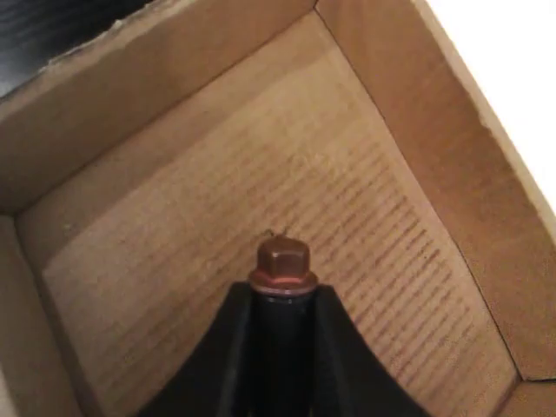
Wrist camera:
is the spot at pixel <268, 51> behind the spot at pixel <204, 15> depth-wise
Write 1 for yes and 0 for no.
1
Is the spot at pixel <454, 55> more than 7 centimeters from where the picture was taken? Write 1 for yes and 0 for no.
1
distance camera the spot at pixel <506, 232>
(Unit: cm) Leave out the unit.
13.3
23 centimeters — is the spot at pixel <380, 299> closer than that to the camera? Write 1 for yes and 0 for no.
1
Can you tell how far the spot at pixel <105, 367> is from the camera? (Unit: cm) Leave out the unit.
12.3
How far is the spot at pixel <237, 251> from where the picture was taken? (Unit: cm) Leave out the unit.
13.8
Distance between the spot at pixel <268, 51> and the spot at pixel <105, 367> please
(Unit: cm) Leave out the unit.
11.5
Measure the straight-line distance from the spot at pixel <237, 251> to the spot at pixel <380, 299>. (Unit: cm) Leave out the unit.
5.1
